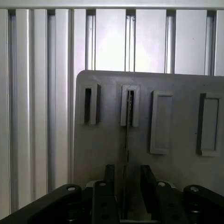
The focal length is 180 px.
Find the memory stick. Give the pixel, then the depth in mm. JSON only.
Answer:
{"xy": [126, 136], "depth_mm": 175}

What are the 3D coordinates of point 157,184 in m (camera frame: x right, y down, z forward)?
(0.027, 0.043, 0.108)

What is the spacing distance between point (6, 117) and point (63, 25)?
112mm

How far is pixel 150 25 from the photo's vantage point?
18.1 centimetres

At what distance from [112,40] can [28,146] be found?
13.8 centimetres

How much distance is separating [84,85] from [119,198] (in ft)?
0.375

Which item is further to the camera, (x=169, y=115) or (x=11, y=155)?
(x=11, y=155)

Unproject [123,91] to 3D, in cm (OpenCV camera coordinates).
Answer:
(1.0, -1.7, 15.5)

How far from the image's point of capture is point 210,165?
17.6 cm

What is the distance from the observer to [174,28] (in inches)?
7.20

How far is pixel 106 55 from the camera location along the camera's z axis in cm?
18.4

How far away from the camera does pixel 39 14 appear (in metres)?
0.184

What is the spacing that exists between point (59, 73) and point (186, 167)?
0.156m

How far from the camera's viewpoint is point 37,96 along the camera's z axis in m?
0.188

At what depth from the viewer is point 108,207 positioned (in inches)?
3.23

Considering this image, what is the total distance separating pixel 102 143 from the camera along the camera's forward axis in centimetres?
17.9
